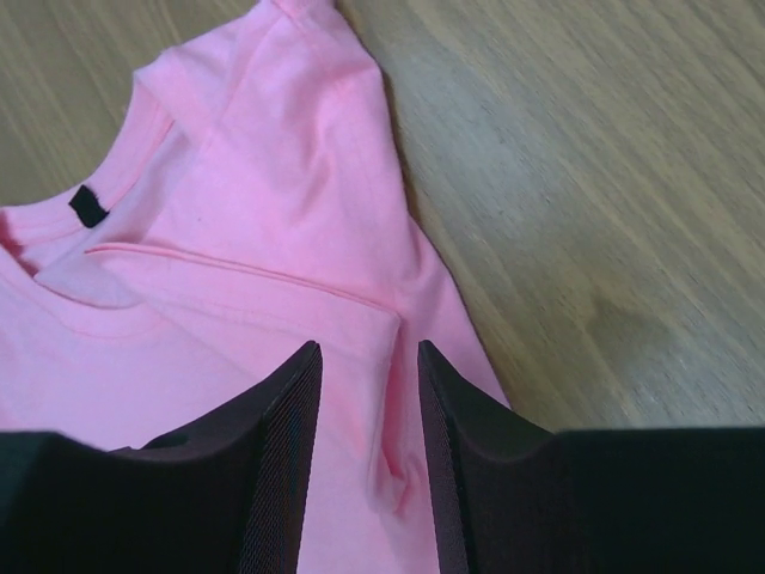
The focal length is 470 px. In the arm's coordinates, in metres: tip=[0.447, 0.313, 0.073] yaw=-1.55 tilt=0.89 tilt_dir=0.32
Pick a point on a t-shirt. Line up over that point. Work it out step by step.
T-shirt: at (258, 233)
Going straight down, the gripper lands at: (409, 334)
Error right in the image ≈ -0.071 m
Error up in the image ≈ 0.043 m
Image right, in the arm's axes = (cos(yaw), sin(yaw)) = (cos(-1.55), sin(-1.55)) = (0.021, -1.000)
Image up, in the arm's axes = (-sin(yaw), cos(yaw)) = (1.000, 0.021)
Move = error right × image right + error up × image up = -0.071 × (0.021, -1.000) + 0.043 × (1.000, 0.021) = (0.042, 0.072) m
New position = tip + move = (0.447, 0.313) + (0.042, 0.072) = (0.489, 0.385) m
Distance to move = √(0.042² + 0.072²) = 0.083 m
Lined up already (within 0.02 m)? 0.083 ≥ 0.02, so no
